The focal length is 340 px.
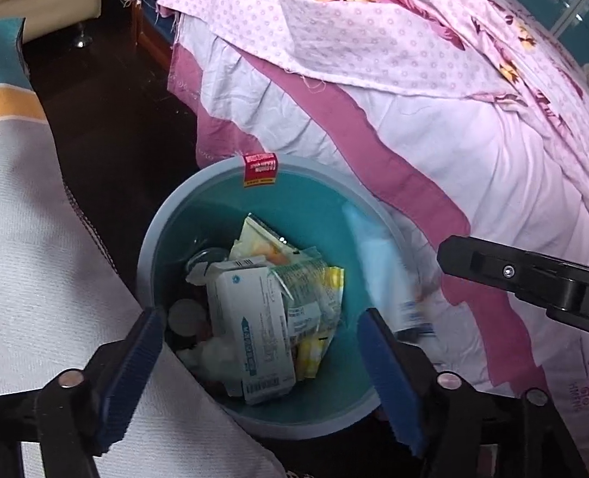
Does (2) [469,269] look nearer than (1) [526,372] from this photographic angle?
Yes

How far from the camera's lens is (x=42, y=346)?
126 millimetres

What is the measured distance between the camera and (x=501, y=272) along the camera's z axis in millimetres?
125

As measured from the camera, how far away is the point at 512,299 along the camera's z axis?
0.293 m

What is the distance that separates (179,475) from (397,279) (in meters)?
0.244

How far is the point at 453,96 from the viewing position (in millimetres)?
261

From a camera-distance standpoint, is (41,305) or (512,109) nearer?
(41,305)

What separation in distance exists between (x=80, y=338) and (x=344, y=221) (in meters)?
0.263

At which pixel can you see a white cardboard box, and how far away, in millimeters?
(261,332), 317 millimeters

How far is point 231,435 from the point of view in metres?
0.159

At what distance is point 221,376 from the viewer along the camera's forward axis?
29.5 centimetres

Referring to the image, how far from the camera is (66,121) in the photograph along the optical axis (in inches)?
29.65

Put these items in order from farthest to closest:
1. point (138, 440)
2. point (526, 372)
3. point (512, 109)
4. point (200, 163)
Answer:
point (200, 163) → point (526, 372) → point (512, 109) → point (138, 440)

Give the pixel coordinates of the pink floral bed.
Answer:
(458, 94)

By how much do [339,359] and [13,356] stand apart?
31.4 centimetres

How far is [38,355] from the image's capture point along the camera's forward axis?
12.4 centimetres

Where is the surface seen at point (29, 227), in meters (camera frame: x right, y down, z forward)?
(-0.149, -0.005, 0.145)

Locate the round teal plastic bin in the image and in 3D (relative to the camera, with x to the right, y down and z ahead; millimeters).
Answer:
[311,414], at (17, 137, 235)

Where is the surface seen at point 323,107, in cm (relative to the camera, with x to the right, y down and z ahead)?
(3.5, -14.7, 35.4)

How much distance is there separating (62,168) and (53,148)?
67.4 centimetres
